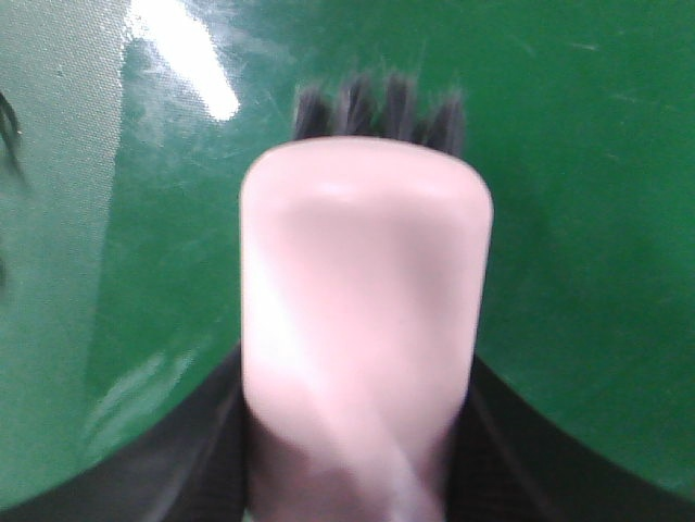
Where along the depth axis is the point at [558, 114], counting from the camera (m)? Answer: 0.210
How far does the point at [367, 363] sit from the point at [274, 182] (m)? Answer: 0.034
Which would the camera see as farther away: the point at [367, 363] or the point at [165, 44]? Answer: point at [165, 44]
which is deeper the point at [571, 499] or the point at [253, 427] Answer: point at [253, 427]
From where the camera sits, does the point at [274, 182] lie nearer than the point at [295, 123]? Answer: yes
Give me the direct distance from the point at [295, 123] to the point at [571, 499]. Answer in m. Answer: 0.144
